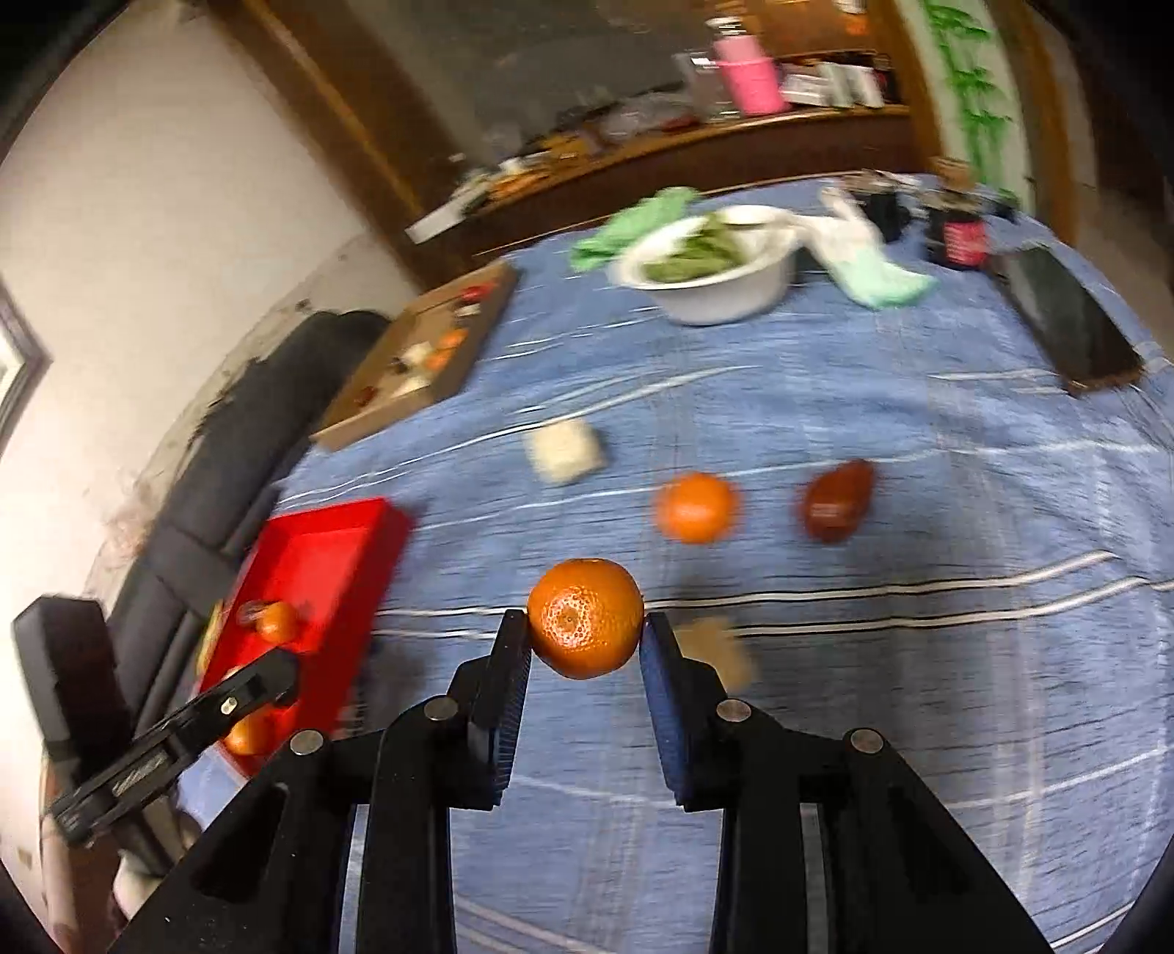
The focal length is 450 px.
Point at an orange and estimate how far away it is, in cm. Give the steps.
Location: (584, 616)
Endpoints: (579, 559), (594, 677)
Span in the image = √((594 - 579)² + (677 - 559)²) = 119 px
True span ≈ 3.2 cm
Distance = focal length · true span / span in the image = 450 · 3.2 / 119 = 12.1 cm
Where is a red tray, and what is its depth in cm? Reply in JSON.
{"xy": [367, 536], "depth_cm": 28.9}
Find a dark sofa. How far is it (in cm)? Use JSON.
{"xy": [241, 433], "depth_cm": 103.0}
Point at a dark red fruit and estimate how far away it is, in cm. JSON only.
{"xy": [836, 500], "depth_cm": 15.9}
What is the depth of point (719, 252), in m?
0.29
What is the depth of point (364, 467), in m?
0.44
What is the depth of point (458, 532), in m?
0.30
